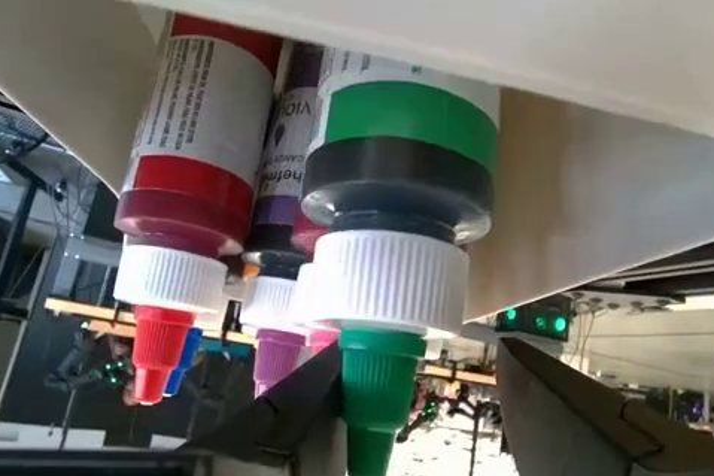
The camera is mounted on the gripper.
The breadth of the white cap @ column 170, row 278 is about 1.5 centimetres.
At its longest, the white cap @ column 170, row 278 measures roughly 2.6 centimetres.
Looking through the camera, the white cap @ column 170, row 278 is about 12.2 centimetres away.
